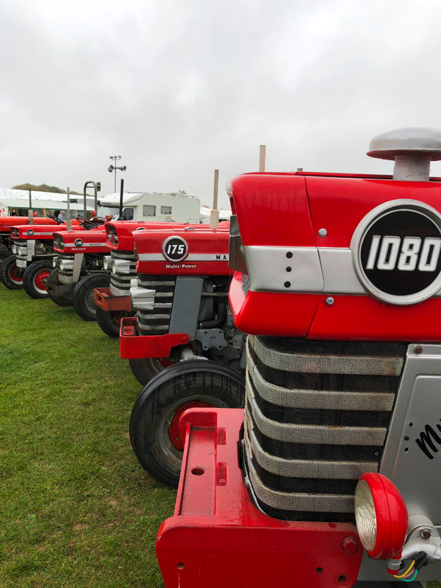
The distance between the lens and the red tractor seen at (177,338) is 3.49 m.
